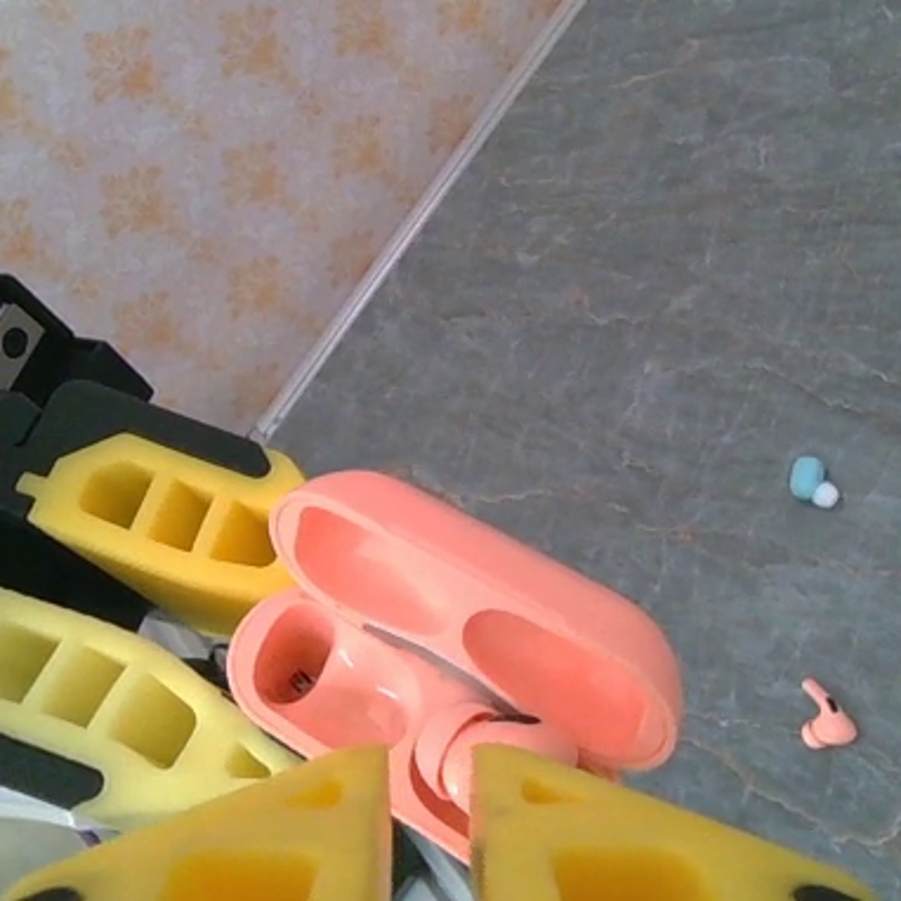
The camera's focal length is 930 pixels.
If pixels are streamed from the bottom row upward, does the teal earbud at [810, 479] arrive before the loose pink earbud at [824, 715]?
no
A caption banner slides in from one edge of the photo. From which edge, top or bottom, must it come to cover the loose pink earbud at [824, 715] before the teal earbud at [810, 479]?
bottom
